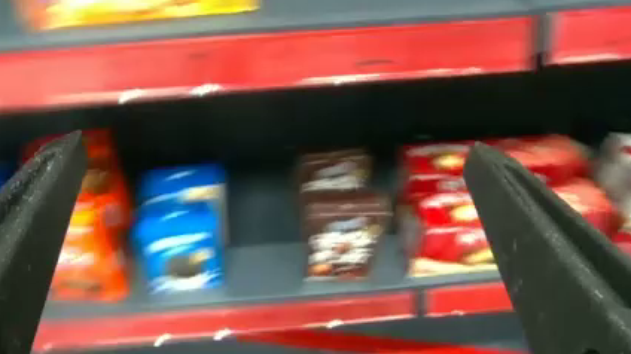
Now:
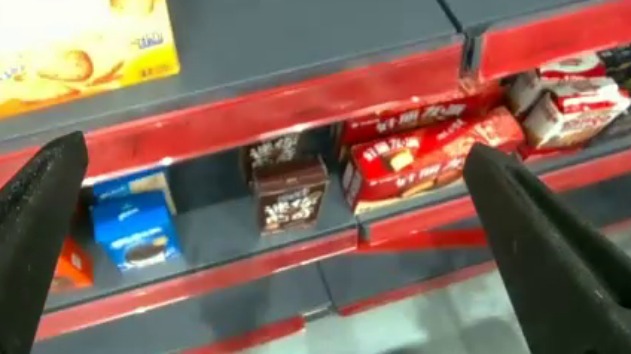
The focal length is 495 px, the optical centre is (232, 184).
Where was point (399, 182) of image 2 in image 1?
[461, 237]
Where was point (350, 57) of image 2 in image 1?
[416, 15]
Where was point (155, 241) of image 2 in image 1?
[196, 255]
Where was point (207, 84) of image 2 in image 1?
[277, 20]
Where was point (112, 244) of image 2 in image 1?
[149, 246]
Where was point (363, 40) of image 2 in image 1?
[430, 6]
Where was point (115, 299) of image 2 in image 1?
[141, 319]
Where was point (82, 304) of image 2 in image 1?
[105, 317]
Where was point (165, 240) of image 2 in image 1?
[208, 257]
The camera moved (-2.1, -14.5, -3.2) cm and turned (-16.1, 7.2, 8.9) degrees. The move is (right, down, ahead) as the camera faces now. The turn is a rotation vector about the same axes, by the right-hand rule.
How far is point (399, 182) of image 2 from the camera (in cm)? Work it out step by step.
Same point in image 1: (461, 237)
Lens distortion: small
With the camera's turn undone = (461, 237) rotated by (16.1, -7.2, -8.9) degrees = (387, 67)
Parallax in y = 67 - 182 = -115 px
Pixels from centre = 67 - 184 = -117 px
Depth = (focal length × move down - pixels from centre × move ahead) / parallax = (495 × (-14.5) - (-117) × (-3.2)) / (-115) = (-7177.5 - 374.4) / (-115) = -7551.9 / (-115) = 65.7 cm
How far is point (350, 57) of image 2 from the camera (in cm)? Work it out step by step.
Same point in image 1: (416, 15)
Lens distortion: small
With the camera's turn undone = (416, 15) rotated by (16.1, -7.2, -8.9) degrees = (328, -178)
Parallax in y = -178 - 57 = -235 px
Pixels from centre = -178 - 184 = -362 px
Depth = (focal length × move down - pixels from centre × move ahead) / parallax = (495 × (-14.5) - (-362) × (-3.2)) / (-235) = (-7177.5 - 1158.4) / (-235) = -8335.9 / (-235) = 35.5 cm
